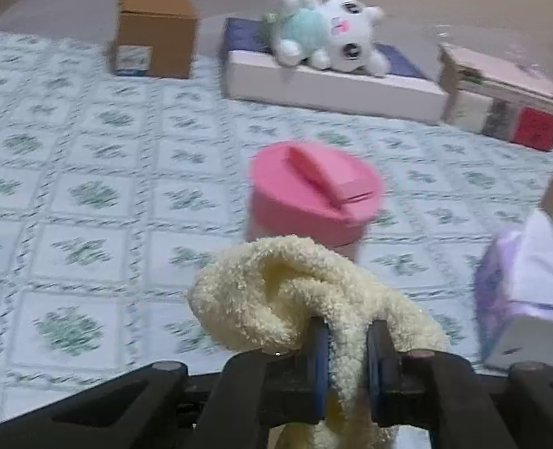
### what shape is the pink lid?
it's round.

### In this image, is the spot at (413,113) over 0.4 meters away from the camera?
Yes

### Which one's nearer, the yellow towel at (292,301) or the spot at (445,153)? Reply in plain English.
It's the yellow towel at (292,301).

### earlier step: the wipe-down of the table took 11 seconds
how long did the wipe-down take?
it took 11 seconds.

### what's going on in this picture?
a black gripper is holding a pale yellow fuzzy cloth over a table with a patterned tablecloth, with a pink-lidded container, some boxes and a plush toy around it.

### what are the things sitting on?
a table with a leafy checked tablecloth

